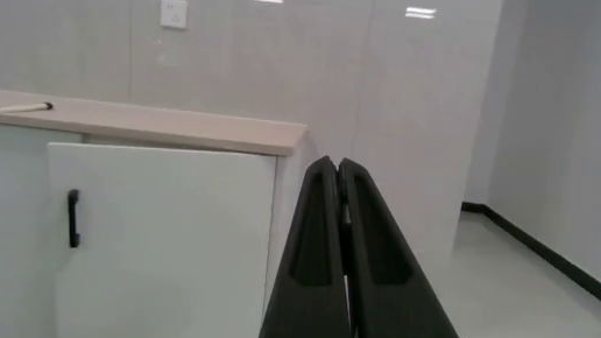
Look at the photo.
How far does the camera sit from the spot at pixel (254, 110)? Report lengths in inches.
51.2 in, roughly.
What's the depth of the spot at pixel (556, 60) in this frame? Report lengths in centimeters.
I'd estimate 194.3 cm.
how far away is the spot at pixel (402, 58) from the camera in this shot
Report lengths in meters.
Estimated at 1.190 m.
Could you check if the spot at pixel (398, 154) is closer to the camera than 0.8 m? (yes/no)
no
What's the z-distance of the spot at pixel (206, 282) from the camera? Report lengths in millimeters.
Around 762 mm.
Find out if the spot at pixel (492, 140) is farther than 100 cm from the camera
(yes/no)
yes
